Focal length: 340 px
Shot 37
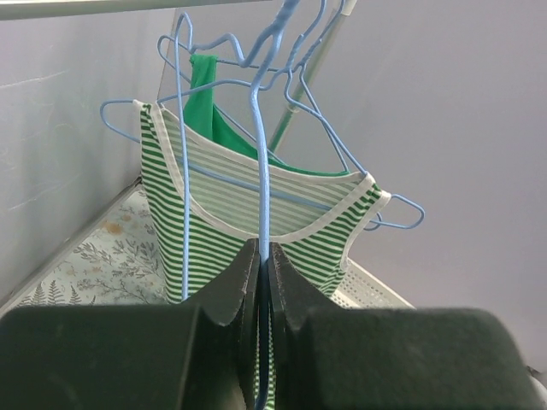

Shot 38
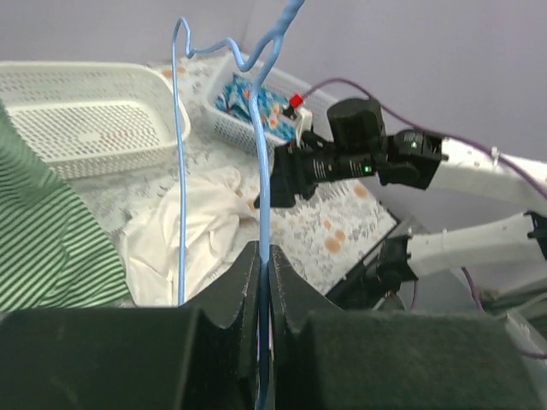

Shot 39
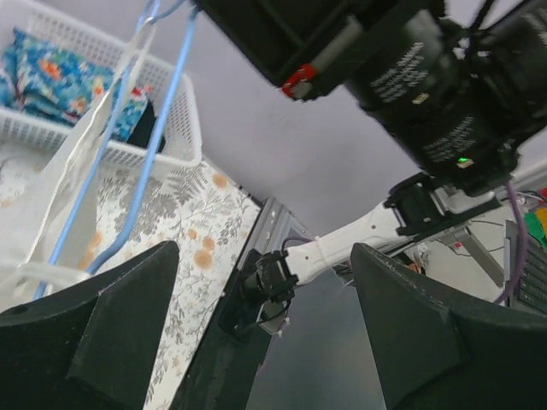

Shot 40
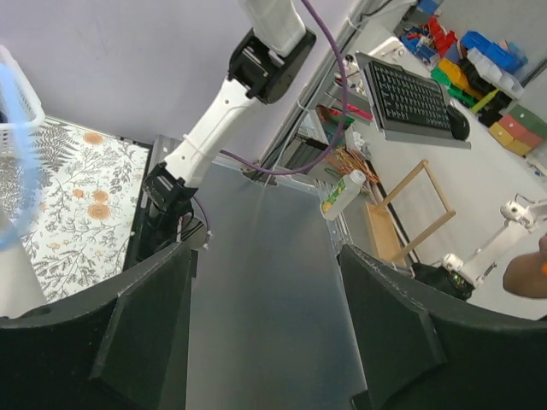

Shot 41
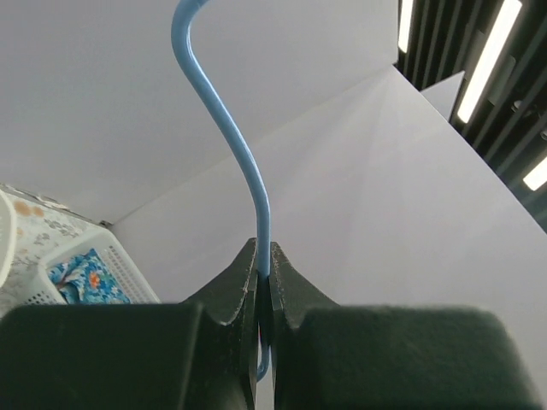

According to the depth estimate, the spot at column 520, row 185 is 2718 mm from the camera.
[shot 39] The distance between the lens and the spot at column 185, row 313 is 573 mm.
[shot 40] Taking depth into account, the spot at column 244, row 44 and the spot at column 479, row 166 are 2309 mm apart.
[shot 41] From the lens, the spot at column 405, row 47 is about 3382 mm away.
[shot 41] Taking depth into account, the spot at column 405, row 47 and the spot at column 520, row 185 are 1732 mm apart.
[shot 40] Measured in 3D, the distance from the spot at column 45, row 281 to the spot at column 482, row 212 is 2413 mm.
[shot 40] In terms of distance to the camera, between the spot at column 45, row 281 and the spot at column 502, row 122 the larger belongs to the spot at column 502, row 122.
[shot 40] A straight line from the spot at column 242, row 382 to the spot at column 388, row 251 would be 2127 mm long.
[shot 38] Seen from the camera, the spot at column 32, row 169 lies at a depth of 437 mm.
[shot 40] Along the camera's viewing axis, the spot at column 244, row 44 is 505 mm out.
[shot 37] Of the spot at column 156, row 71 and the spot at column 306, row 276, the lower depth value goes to the spot at column 306, row 276.
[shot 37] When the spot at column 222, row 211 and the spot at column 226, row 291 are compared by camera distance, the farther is the spot at column 222, row 211.
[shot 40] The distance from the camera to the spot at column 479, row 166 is 2271 mm.
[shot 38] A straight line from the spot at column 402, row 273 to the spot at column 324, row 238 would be 192 mm long.
